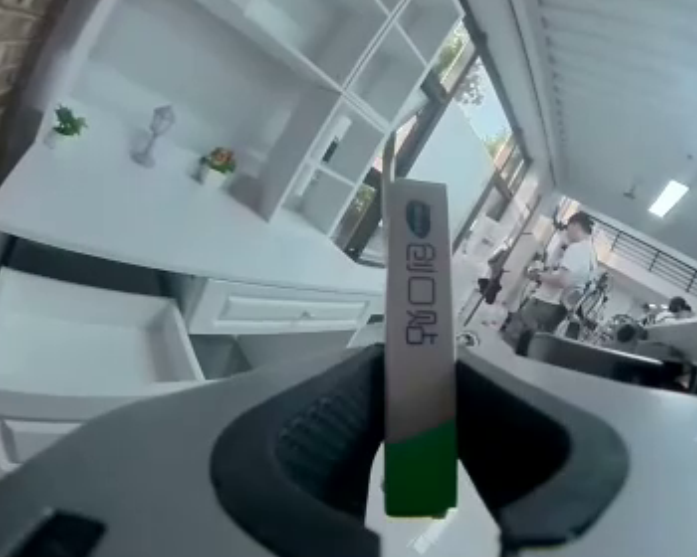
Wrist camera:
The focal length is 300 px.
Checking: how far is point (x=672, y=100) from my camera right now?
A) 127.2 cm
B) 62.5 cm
A
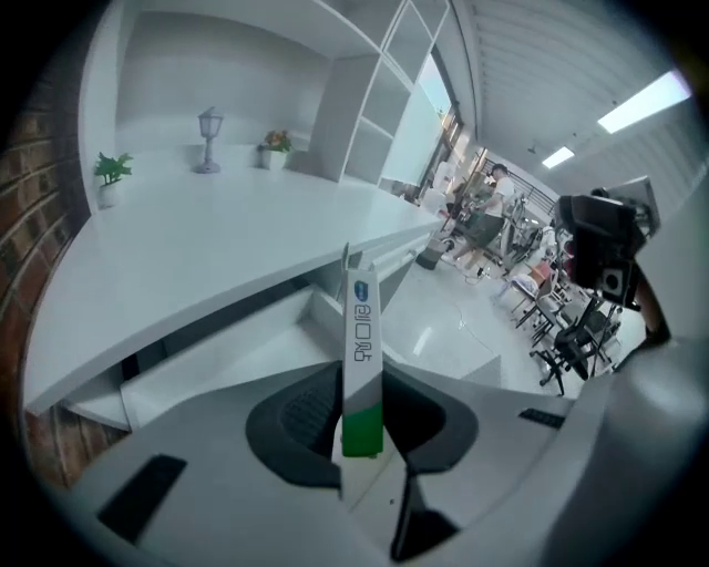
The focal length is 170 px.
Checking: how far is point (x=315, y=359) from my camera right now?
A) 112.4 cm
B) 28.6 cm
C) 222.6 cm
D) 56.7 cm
B
